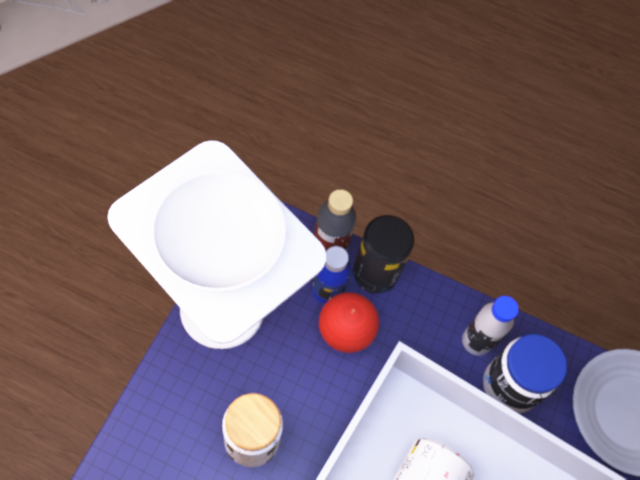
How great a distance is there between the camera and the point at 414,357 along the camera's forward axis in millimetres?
993

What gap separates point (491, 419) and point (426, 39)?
58.69 inches

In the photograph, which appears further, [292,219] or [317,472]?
[317,472]

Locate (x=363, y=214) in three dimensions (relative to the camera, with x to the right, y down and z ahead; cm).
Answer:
(11.1, -6.5, 200.4)

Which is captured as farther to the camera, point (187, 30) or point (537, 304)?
point (187, 30)

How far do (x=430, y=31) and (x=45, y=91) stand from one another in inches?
42.76

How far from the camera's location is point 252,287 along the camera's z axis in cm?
84.0

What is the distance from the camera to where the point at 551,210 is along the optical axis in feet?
6.751

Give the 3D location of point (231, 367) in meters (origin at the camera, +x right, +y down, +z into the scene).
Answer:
(-0.117, 0.169, 1.043)

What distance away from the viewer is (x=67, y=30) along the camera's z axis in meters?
2.158

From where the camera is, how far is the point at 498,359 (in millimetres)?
1005

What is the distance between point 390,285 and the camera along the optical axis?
3.561 feet

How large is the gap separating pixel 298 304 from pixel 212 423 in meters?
0.199

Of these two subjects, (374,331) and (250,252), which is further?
(374,331)

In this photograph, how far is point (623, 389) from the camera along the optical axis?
1.074m

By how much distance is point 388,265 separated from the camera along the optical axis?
1.012 m

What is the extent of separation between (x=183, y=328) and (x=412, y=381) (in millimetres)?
316

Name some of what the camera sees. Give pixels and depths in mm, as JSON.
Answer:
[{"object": "bottle", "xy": [332, 275], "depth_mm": 1014}]
